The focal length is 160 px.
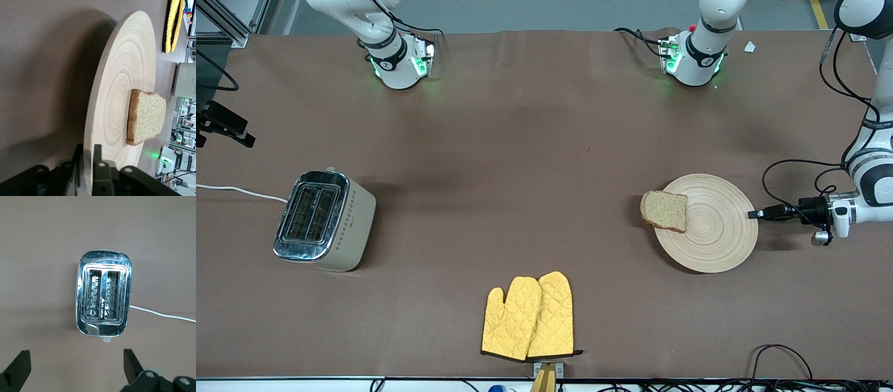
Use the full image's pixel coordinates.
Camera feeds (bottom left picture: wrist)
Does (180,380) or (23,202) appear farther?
(23,202)

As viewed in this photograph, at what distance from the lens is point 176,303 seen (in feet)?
2.111

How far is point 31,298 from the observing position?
62.5cm

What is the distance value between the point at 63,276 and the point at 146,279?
330 mm

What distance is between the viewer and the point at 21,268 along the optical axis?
0.616m

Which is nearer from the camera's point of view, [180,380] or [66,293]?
[180,380]

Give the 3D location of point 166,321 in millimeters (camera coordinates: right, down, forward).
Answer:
(272, 110, 647)

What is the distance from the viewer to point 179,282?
0.638 m

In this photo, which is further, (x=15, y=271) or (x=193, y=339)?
(x=193, y=339)

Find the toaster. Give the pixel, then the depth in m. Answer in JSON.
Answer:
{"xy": [103, 298], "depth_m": 0.452}

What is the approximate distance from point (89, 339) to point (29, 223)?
0.522 meters

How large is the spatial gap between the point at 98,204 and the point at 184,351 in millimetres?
677

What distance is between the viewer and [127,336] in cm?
64.7

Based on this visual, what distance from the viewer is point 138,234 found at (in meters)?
0.621

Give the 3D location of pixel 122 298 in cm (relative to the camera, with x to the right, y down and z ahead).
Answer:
(6.9, 1.4, 45.8)

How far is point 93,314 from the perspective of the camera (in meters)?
0.462

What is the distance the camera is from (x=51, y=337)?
638 millimetres

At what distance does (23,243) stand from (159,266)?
0.544m
